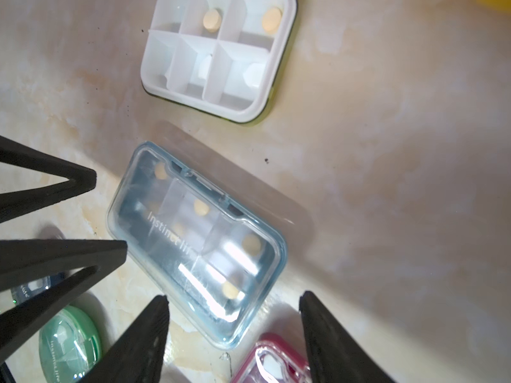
- If I'm looking through this camera, how far away is the maroon pillbox located at (269,361), in cm? No need to be exact.
- Around 11 cm.
- Measure the blue pillbox located at (197,245) for me, longest side. Give it in cm. No need to be exact.
- Around 13 cm.
- For this image, determine the depth of the blue pillbox located at (197,245). Give it in cm. No need to be exact.
- Around 15 cm.
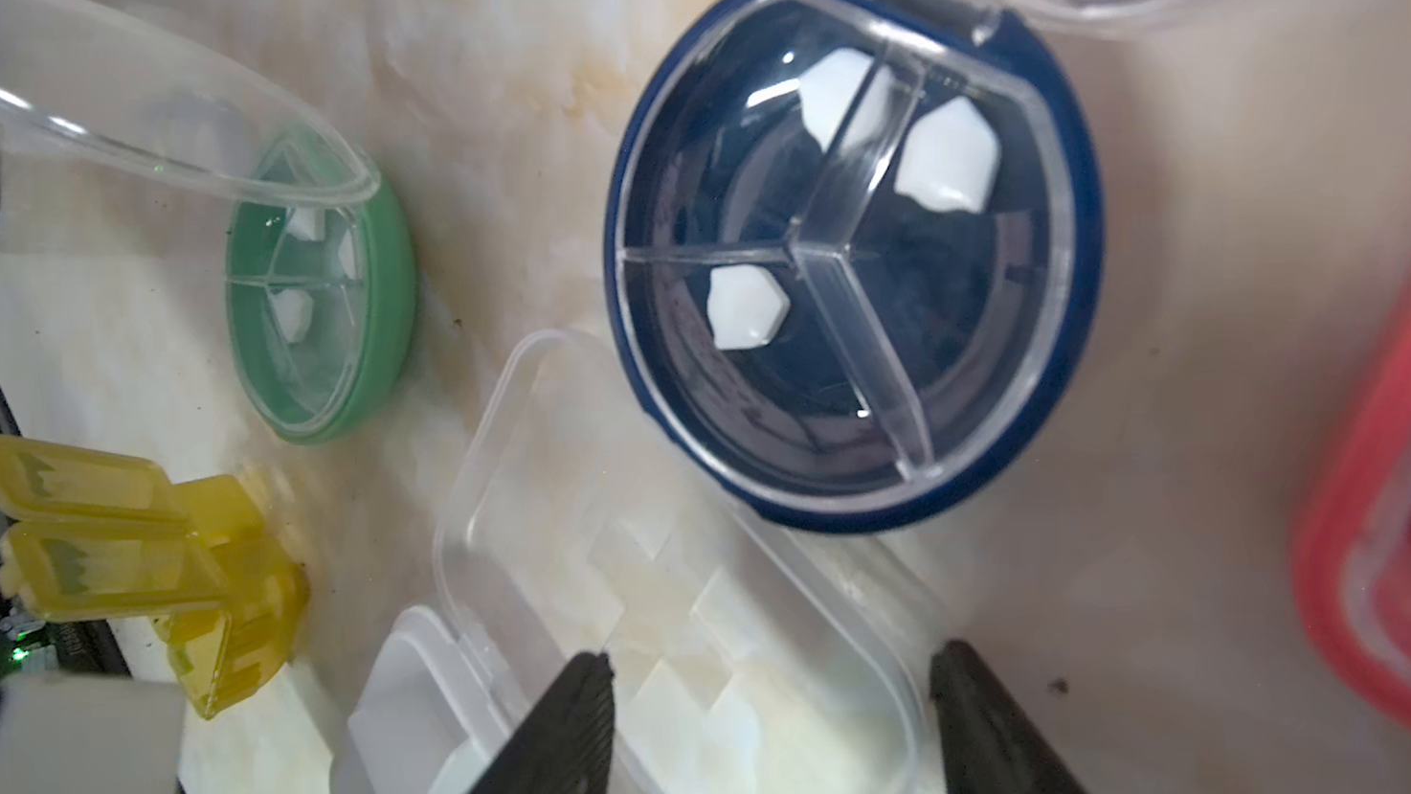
- If I'm looking through this camera, how far away is the navy round pillbox located at (857,245), in cm? No need to be exact.
- Around 10 cm.
